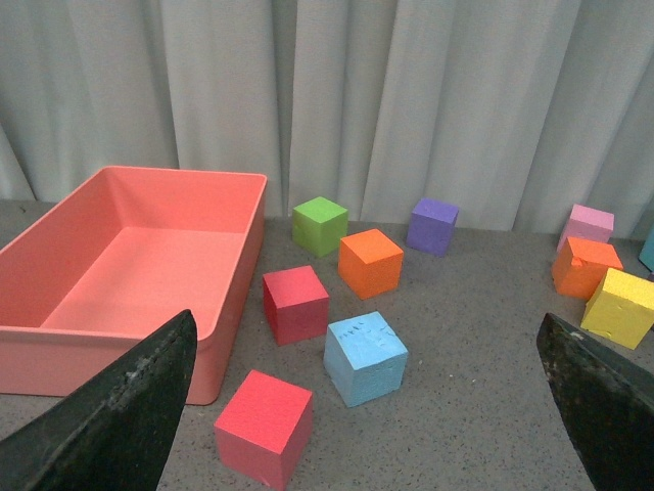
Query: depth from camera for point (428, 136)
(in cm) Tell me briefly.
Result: The range from the camera to point (428, 136) is 61.8 cm.
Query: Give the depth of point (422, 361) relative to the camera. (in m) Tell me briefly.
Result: The distance between the lens and point (422, 361) is 0.456 m.
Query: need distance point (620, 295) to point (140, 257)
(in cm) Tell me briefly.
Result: Measured point to point, point (620, 295) and point (140, 257) are 62.5 cm apart.
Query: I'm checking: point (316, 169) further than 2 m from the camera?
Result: no
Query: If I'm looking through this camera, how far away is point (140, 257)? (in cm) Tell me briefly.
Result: In camera coordinates, point (140, 257) has a depth of 58.9 cm.
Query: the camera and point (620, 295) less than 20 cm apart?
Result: no
